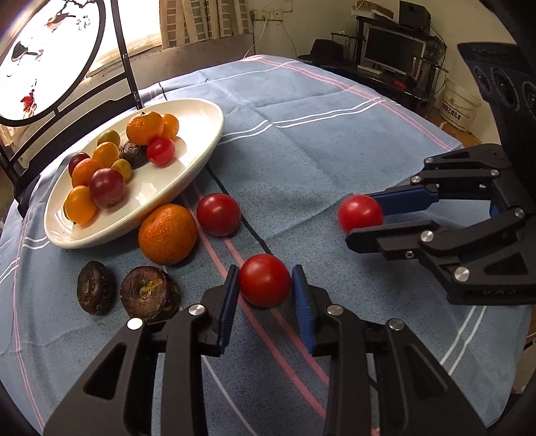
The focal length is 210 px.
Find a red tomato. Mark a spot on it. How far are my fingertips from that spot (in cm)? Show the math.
Where the fingertips would meet: at (264, 274), depth: about 13.1 cm
Red tomato: at (264, 280), depth: about 10.2 cm
Ahead = object depth - fingertip depth = 10.2 - 13.1 = -2.9 cm
Right of the fingertips: about 0.0 cm
Down from the fingertips: about -0.4 cm
Straight-line distance = sqrt(ahead^2 + right^2 + down^2) = sqrt((-2.9)^2 + 0.0^2 + (-0.4)^2) = 2.9 cm
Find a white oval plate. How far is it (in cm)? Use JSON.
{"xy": [198, 111], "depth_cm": 23.6}
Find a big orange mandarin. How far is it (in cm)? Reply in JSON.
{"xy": [167, 233], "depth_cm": 11.7}
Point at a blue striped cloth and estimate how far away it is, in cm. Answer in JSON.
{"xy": [301, 133], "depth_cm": 23.2}
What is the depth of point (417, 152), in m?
0.209
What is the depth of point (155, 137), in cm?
18.1
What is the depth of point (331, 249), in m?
0.139
